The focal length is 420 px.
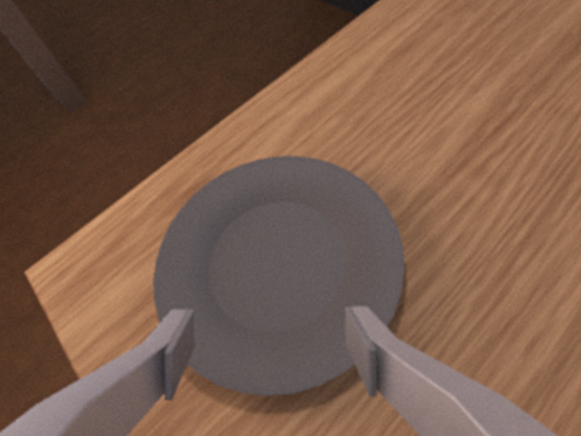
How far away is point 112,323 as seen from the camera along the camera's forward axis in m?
0.321

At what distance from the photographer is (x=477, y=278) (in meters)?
0.296

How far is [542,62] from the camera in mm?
384

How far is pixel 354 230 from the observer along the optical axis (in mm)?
318

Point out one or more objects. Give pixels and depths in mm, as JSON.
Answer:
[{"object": "plate", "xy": [278, 272], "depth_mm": 317}]

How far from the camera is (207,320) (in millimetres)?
301

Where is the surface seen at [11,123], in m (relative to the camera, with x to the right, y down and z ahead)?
(-1.086, -0.367, 1.558)

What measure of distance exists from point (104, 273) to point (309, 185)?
181 mm

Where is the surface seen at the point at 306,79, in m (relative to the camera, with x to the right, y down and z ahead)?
(0.016, -0.143, 0.423)

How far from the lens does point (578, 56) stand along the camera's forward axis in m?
0.380

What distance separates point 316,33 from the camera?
1538mm

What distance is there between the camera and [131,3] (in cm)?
188.9
